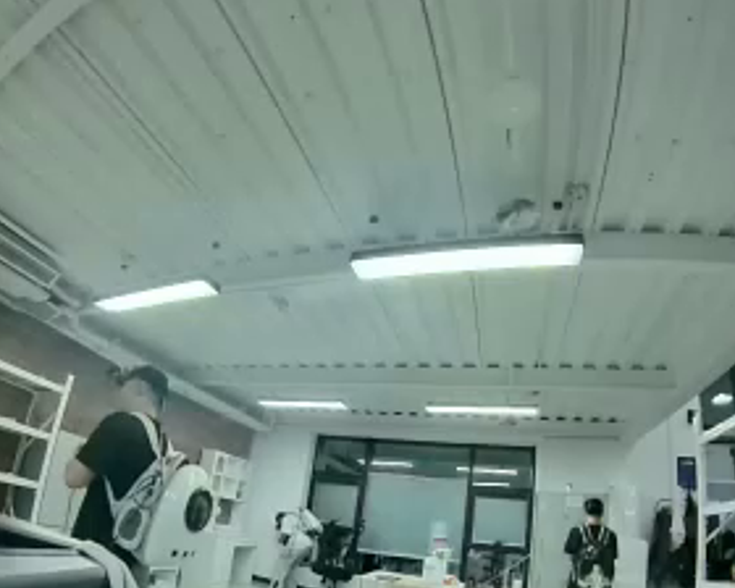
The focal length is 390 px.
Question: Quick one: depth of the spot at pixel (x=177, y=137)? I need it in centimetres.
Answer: About 196.6cm

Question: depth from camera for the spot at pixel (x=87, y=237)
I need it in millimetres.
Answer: About 2697mm

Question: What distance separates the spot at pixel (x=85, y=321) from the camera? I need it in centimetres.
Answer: About 353.1cm

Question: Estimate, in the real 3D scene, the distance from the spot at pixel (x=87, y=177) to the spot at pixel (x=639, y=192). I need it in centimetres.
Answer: About 306.0cm

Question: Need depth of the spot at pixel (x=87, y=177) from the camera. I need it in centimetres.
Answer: About 218.8cm

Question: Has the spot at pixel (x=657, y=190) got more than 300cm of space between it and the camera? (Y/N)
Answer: N

